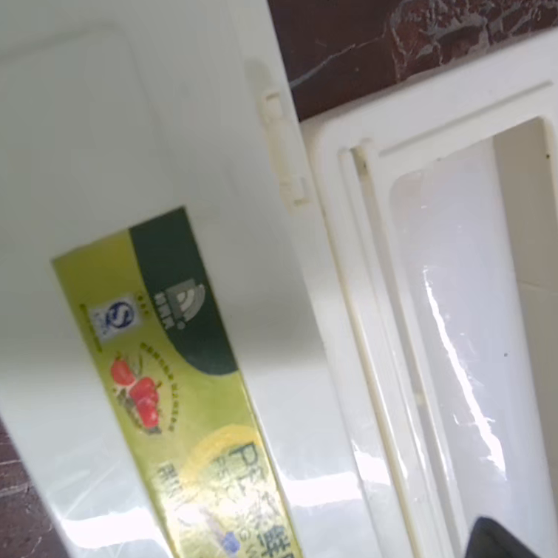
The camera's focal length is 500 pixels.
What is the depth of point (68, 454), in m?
0.111
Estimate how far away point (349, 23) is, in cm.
20.2
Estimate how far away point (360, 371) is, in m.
0.137
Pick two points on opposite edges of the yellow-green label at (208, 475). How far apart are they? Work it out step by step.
Physical span ≈ 3.0 cm
Opposite edges: (149, 496), (268, 455)
Span in pixels = sqrt((268 - 149)^2 + (496 - 455)^2) = 126 px
